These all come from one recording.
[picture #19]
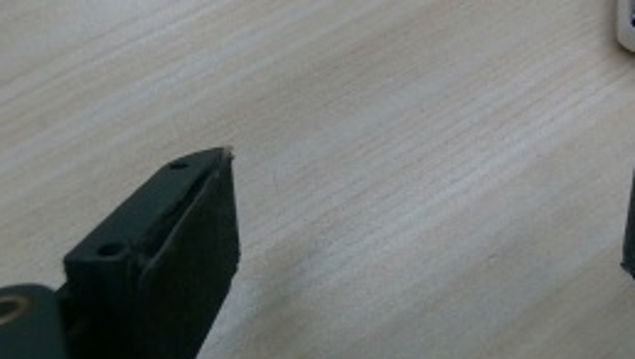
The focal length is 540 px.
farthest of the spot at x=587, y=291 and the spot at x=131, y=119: The spot at x=131, y=119
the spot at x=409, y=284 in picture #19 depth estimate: 4.6 in
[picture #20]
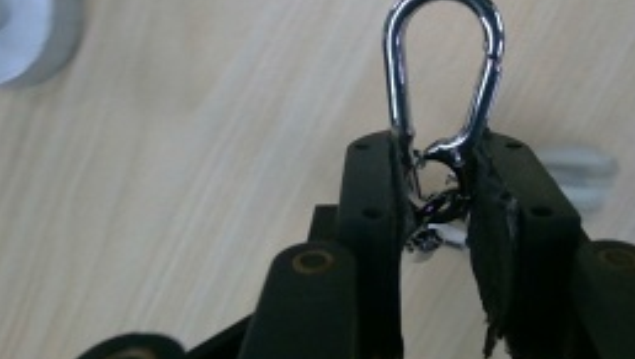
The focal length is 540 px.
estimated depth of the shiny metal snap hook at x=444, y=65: 7.4 in
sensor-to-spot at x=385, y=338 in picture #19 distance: 4.4 in
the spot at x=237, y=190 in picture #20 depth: 8.5 in
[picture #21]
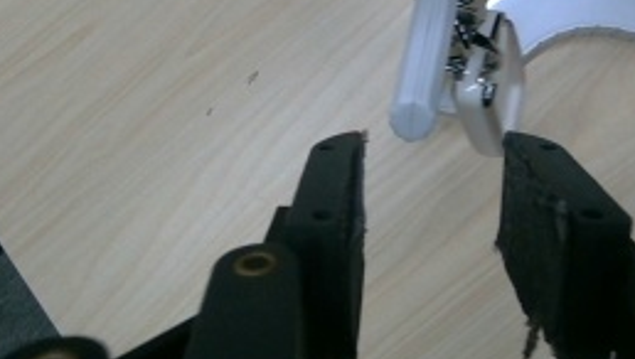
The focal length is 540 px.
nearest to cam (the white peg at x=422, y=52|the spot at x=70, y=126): The white peg at x=422, y=52
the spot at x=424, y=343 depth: 11.7 in
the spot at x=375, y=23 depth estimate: 11.9 in
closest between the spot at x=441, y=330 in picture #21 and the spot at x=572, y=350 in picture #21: The spot at x=572, y=350 in picture #21
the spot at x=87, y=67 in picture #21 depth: 13.8 in
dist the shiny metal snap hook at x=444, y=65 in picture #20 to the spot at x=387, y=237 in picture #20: 5.0 in
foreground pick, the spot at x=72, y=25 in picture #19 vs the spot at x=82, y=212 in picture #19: The spot at x=82, y=212 in picture #19
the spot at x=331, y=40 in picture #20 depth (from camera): 7.7 in
